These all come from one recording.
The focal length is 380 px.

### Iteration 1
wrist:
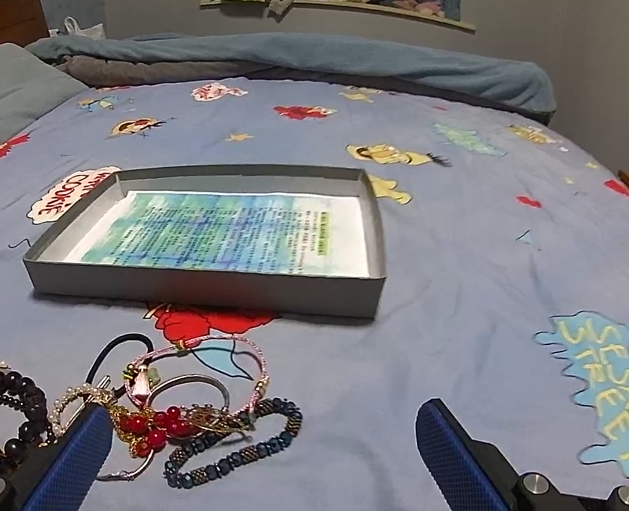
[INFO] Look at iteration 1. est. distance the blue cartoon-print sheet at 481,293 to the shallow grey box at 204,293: 221 mm

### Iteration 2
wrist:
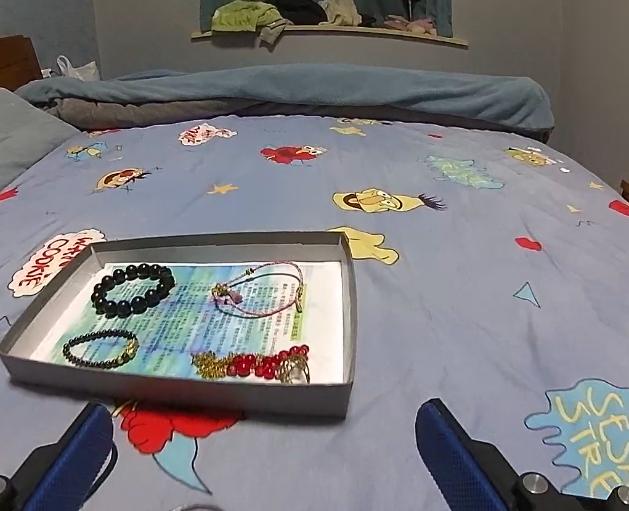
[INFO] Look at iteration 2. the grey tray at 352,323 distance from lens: 275 mm
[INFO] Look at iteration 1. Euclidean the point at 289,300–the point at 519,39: 2477 mm
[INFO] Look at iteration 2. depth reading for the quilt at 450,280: 369 mm
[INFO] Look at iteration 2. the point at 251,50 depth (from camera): 2018 mm
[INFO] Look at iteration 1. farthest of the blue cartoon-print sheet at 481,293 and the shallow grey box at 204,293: the blue cartoon-print sheet
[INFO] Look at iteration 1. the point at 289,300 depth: 257 mm
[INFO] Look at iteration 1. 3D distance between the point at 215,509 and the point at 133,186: 382 mm
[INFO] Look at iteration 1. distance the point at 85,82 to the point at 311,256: 1216 mm
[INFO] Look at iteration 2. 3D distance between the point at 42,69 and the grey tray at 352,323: 2085 mm
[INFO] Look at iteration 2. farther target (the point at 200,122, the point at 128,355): the point at 200,122
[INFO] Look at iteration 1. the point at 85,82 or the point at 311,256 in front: the point at 311,256
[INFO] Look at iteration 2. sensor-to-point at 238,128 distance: 960 mm
